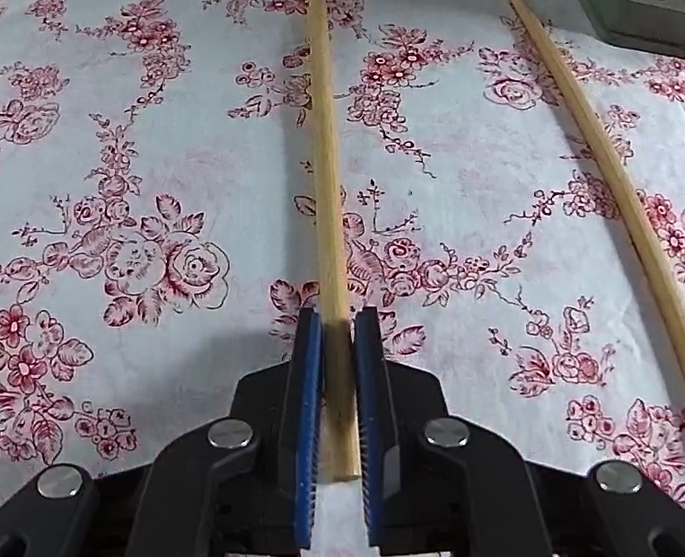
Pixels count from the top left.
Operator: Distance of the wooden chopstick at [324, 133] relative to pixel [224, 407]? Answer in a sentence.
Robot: From pixel [224, 407] to the wooden chopstick at [324, 133] it is 3 inches.
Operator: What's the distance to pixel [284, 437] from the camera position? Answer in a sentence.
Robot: The range from the camera to pixel [284, 437] is 3 inches.
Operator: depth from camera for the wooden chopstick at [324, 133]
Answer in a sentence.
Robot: The distance between the lens and the wooden chopstick at [324, 133] is 6 inches.
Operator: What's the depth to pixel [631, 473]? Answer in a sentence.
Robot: From the viewpoint of this photo, pixel [631, 473] is 3 inches away.
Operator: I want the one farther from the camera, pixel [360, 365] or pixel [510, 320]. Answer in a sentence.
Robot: Between pixel [360, 365] and pixel [510, 320], the object deeper in the scene is pixel [510, 320].
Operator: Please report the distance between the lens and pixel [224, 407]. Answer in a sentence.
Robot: Pixel [224, 407] appears at a camera distance of 5 inches.
